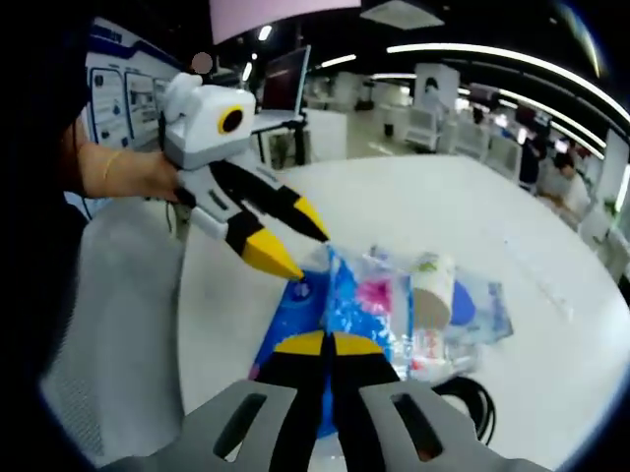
From where the picture was taken, point 423,77 is about 3762 millimetres away.
The blue bag at 340,300 lies at roughly 128 millimetres from the camera.
The camera sees point 417,136 at a depth of 2420 millimetres.
